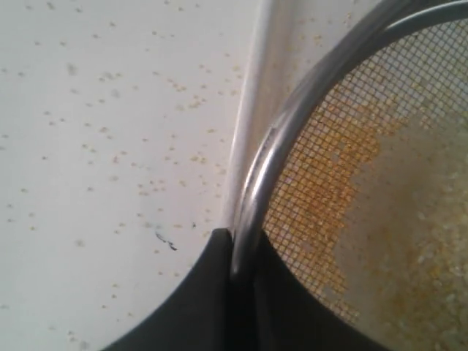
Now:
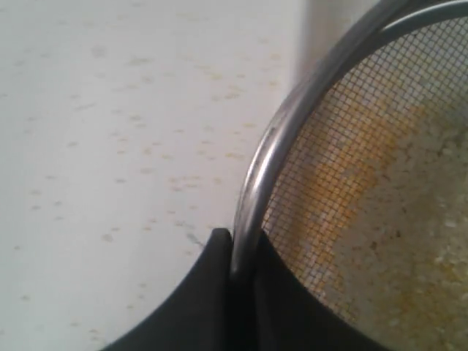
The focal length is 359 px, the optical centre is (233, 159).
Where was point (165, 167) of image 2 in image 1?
[133, 174]
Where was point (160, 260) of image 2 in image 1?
[131, 261]
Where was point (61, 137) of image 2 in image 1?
[32, 149]
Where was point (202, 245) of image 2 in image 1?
[170, 245]
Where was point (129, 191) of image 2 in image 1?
[100, 198]
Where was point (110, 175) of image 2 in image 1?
[81, 183]
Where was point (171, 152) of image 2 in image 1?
[138, 159]
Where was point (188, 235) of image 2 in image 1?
[157, 236]
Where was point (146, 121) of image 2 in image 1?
[113, 131]
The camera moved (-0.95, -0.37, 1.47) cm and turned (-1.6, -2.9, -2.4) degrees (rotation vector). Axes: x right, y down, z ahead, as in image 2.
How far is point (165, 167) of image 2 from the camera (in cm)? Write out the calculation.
Same point in image 1: (133, 174)
Lens distortion: small
Corrected for the turn = (133, 174) rotated by (1.6, 2.9, 2.4) degrees = (152, 160)
Parallax in x = 152 - 165 = -13 px
Pixels from centre = 152 - 233 = -81 px
Depth = (focal length * move right - pixels from centre * move ahead) / parallax = (359 * (-0.95) - (-81) * 1.47) / (-13) = (-341.05 - (-119.07)) / (-13) = -221.98 / (-13) = 17.1 cm
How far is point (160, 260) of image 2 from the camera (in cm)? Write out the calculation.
Same point in image 1: (131, 261)
Lens distortion: small
Corrected for the turn = (131, 261) rotated by (1.6, 2.9, 2.4) degrees = (147, 245)
Parallax in y = 245 - 260 = -15 px
Pixels from centre = 245 - 159 = 86 px
Depth = (focal length * move down - pixels from centre * move ahead) / parallax = (359 * (-0.37) - 86 * 1.47) / (-15) = (-132.83 - 126.42) / (-15) = -259.25 / (-15) = 17.3 cm
